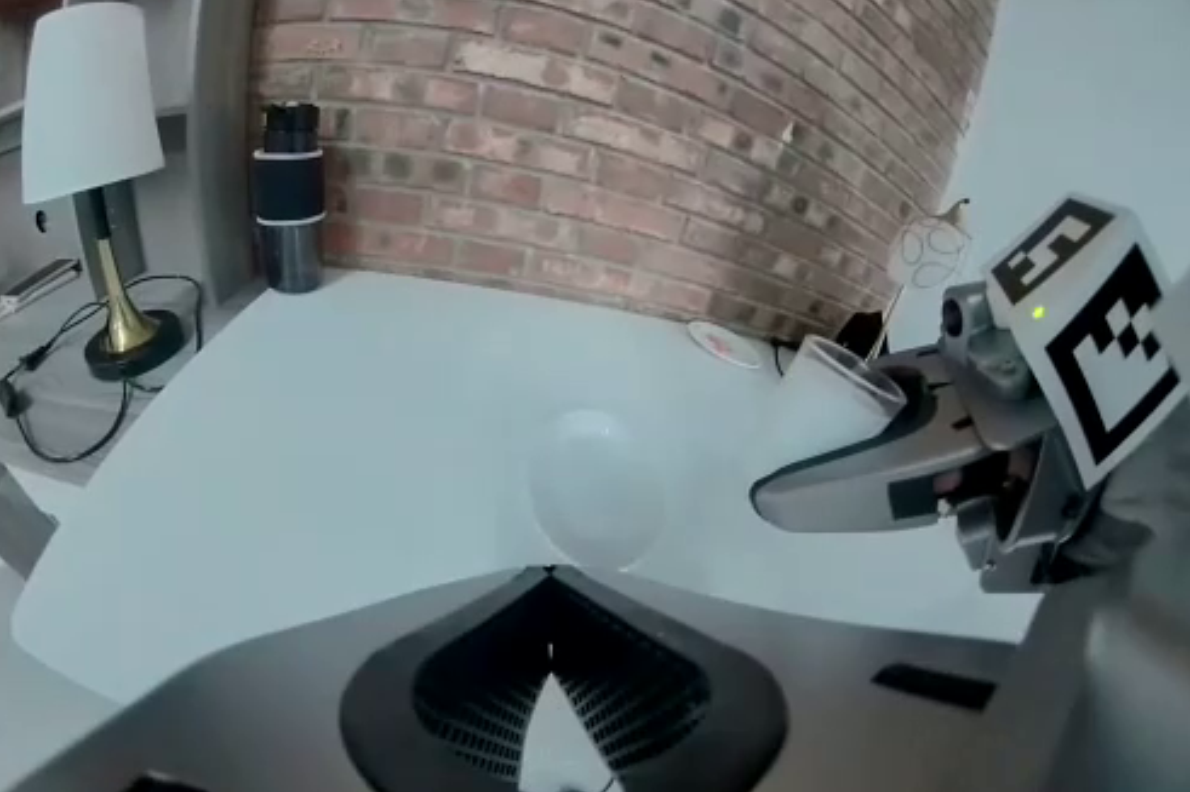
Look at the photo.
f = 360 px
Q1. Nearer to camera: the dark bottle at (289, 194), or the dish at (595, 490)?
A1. the dish

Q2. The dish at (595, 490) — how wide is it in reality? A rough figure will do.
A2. 13 centimetres

